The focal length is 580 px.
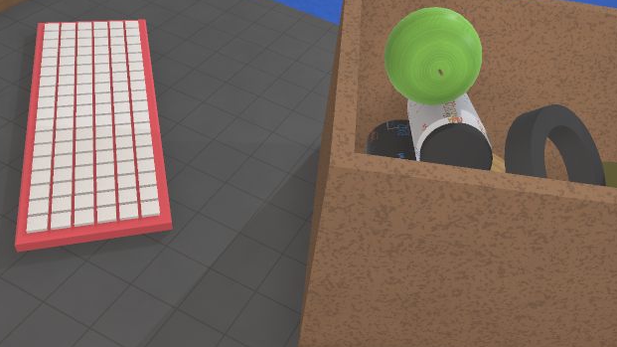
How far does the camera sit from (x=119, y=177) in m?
0.58

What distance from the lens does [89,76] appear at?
687 mm

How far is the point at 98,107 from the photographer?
0.65 metres

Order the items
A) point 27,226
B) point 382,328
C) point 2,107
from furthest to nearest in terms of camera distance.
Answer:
point 2,107 → point 27,226 → point 382,328

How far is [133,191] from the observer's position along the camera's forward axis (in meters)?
0.57

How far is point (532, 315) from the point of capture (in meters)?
0.42

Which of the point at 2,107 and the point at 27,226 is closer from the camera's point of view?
the point at 27,226

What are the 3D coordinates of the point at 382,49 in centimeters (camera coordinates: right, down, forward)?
(7.2, -12.1, 55.5)

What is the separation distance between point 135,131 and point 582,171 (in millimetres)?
445

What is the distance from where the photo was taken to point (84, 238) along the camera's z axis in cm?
54.0

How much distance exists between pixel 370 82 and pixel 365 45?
44 mm

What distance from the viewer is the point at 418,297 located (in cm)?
41.5

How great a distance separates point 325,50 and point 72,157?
1.212 ft

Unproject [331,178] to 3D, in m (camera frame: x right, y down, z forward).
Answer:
(0.014, 0.003, 0.337)

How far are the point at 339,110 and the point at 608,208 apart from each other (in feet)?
0.57

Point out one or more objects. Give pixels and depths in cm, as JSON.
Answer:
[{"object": "keyboard", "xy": [91, 137], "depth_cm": 61.7}]

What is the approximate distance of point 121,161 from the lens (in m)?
0.60

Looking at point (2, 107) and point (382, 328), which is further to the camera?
point (2, 107)
